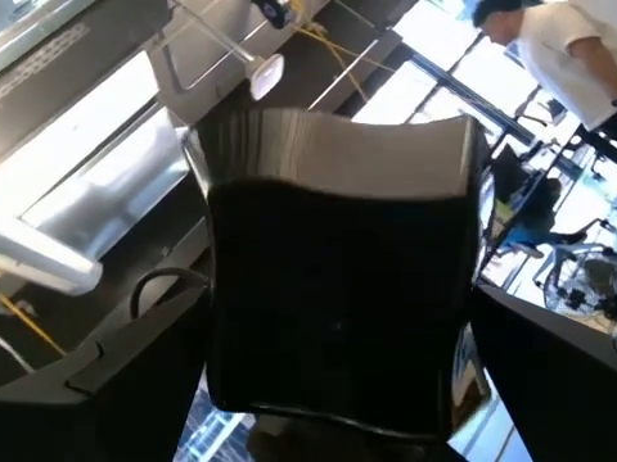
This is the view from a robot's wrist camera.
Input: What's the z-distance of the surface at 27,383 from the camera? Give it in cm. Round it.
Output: 6 cm.
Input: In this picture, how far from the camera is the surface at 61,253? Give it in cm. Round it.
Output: 171 cm.
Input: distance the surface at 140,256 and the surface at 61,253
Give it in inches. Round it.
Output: 33 in.
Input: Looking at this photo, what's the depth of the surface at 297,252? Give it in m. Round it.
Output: 0.10 m.
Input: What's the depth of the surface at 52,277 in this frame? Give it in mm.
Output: 1751 mm.
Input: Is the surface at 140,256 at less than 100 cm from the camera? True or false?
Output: False.
